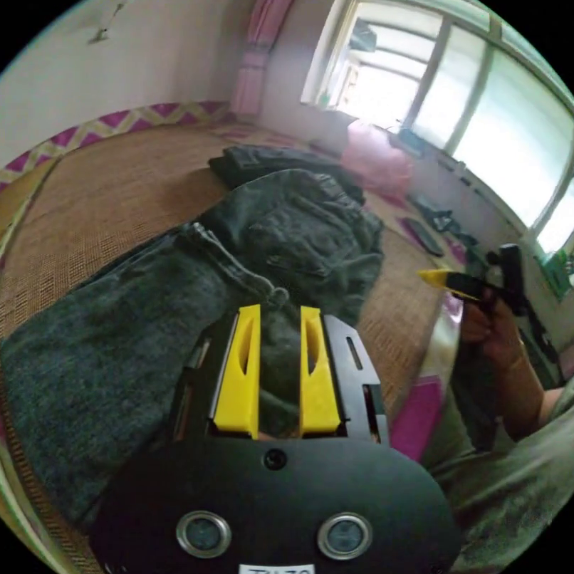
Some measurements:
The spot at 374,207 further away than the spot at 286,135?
no
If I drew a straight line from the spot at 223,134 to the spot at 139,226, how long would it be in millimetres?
1128 mm
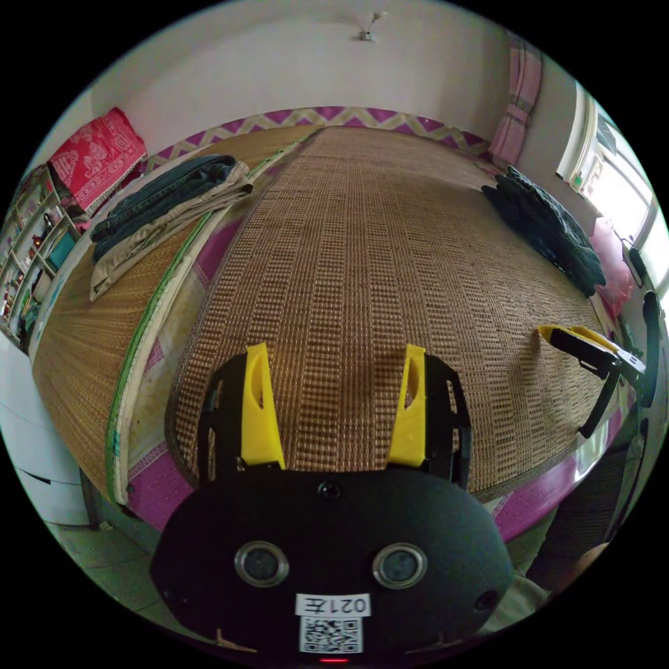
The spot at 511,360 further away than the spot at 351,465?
yes
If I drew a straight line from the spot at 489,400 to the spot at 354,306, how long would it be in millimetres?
194 mm
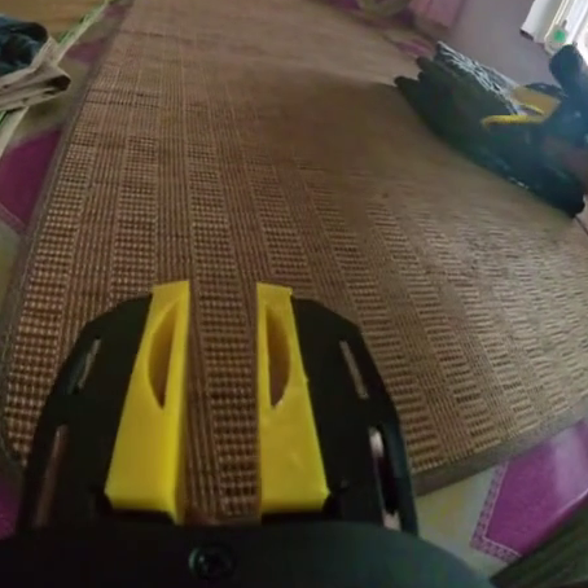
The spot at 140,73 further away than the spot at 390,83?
no
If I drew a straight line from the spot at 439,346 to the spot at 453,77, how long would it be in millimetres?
571 mm
